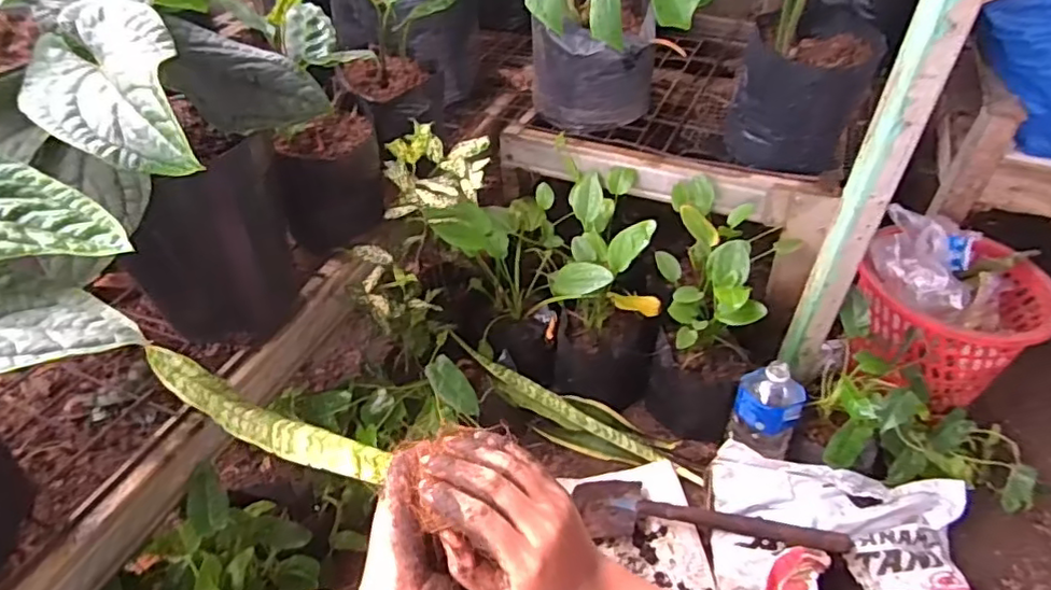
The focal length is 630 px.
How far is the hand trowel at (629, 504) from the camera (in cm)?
90.4
